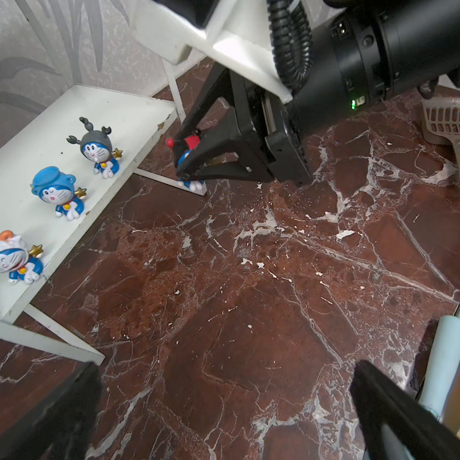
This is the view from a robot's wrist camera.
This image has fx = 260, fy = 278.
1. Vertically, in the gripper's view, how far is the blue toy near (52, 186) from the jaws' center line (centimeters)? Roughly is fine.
Moving 2cm up aligns it.
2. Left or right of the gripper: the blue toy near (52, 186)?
Going by the photo, left.
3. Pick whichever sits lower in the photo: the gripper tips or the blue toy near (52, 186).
In the photo, the gripper tips appear lower than the blue toy near (52, 186).
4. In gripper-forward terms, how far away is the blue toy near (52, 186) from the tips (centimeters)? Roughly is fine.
16cm from the fingertips.
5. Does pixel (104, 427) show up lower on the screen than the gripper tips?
Yes.
